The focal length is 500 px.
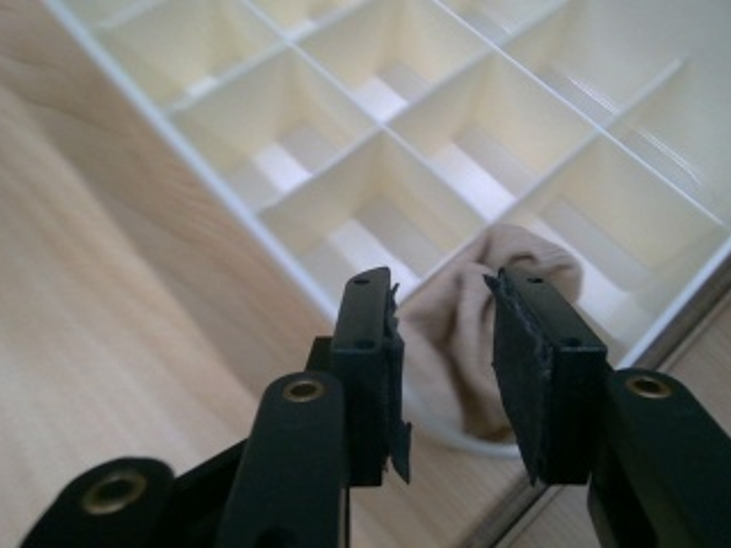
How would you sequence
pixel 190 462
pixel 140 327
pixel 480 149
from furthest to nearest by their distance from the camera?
pixel 480 149, pixel 140 327, pixel 190 462

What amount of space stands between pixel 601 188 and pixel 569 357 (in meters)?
0.162

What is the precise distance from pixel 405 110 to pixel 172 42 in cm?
12.0

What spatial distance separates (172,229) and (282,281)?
5.7cm

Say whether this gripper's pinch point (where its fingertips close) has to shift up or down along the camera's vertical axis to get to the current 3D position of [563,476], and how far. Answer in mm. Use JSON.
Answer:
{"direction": "down", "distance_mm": 24}

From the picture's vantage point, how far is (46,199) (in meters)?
0.239

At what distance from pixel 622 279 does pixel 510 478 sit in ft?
0.323

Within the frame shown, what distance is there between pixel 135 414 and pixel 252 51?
177 mm

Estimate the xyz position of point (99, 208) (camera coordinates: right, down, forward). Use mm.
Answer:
(-121, -30, 236)

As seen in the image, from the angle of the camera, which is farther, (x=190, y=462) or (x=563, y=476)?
(x=190, y=462)

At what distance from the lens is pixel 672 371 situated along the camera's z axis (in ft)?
0.647

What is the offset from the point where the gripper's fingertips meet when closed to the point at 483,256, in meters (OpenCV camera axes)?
(0.023, -0.012, 0.053)

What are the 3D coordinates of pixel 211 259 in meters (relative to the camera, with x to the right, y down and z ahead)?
(-0.067, -0.007, 0.225)

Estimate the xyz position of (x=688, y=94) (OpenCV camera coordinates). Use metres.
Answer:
(0.149, -0.083, 0.216)

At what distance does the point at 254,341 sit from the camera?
0.687ft

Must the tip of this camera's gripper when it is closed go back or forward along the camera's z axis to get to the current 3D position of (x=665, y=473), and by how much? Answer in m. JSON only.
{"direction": "back", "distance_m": 0.061}

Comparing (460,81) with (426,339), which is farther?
(460,81)

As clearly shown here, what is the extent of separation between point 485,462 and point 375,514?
46 millimetres

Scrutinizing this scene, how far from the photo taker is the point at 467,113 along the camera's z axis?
23.2 cm

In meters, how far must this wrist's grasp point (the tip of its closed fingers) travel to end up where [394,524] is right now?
0.110

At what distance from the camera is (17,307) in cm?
21.9

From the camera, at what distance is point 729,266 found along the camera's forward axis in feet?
0.705

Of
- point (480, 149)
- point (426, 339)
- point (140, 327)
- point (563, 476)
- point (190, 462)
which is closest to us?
point (563, 476)

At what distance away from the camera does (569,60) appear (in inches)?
10.02

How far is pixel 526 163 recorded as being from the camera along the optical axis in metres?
0.234

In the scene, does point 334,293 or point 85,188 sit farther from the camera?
point 85,188

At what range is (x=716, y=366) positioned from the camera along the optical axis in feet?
0.649
